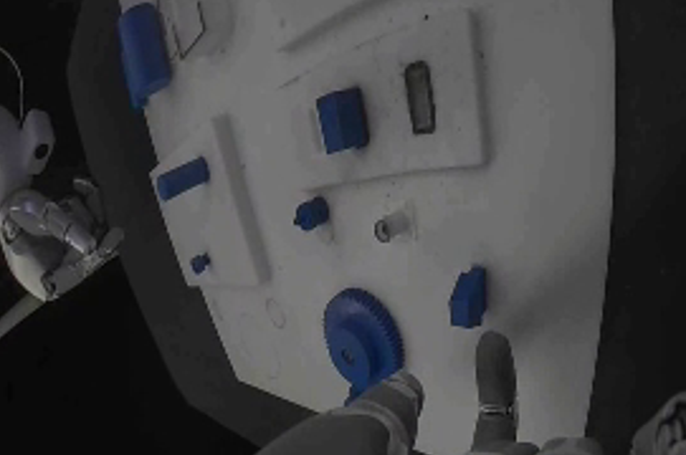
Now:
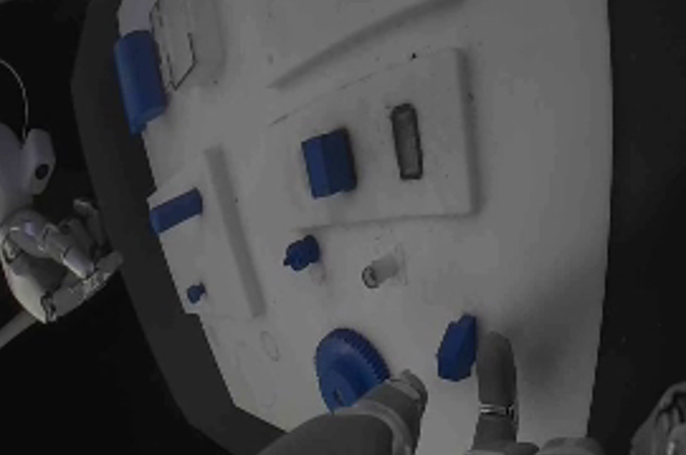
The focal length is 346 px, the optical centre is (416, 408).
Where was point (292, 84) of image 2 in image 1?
[303, 48]
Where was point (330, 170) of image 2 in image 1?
[343, 127]
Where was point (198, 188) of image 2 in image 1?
[204, 156]
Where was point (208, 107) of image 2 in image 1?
[215, 75]
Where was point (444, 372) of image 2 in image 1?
[456, 320]
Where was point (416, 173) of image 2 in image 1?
[428, 127]
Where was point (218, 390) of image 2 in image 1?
[221, 365]
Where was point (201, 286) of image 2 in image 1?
[205, 256]
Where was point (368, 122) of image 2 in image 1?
[381, 80]
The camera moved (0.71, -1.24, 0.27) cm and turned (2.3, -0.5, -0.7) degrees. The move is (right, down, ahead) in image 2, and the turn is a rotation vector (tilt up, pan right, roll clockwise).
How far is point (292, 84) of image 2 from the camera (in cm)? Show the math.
In image 1: (303, 48)
Lens distortion: too large to triangulate
Estimated depth ~ 13.4 cm
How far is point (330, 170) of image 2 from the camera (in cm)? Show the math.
In image 1: (343, 127)
Lens distortion: too large to triangulate
Estimated depth ~ 12.5 cm
